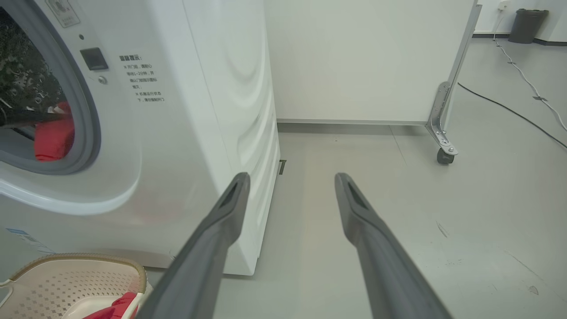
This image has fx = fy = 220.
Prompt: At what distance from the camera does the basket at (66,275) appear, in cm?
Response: The basket at (66,275) sits 43.4 cm from the camera.

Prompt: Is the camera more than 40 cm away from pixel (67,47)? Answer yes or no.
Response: no

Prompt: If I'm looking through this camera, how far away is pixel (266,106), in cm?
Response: The camera sees pixel (266,106) at a depth of 59.1 cm.

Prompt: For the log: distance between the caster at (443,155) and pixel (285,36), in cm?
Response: Pixel (285,36) lies at a distance from the caster at (443,155) of about 65.8 cm.

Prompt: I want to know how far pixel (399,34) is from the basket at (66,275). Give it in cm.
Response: The vector from pixel (399,34) to the basket at (66,275) has a length of 105.7 cm.

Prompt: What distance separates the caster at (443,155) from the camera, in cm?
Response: The depth of the caster at (443,155) is 70.7 cm.

